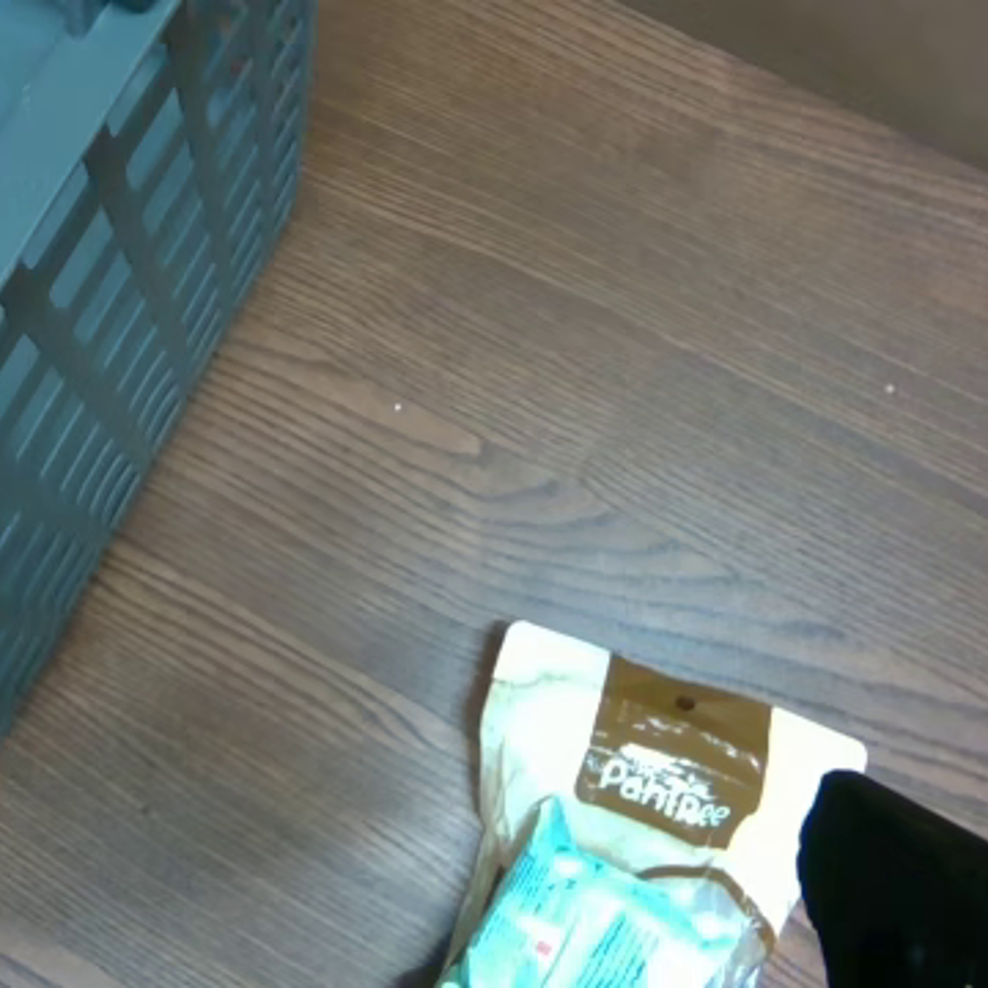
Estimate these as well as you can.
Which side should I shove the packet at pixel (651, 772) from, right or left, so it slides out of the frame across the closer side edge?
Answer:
left
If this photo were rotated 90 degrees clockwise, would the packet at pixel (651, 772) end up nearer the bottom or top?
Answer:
bottom
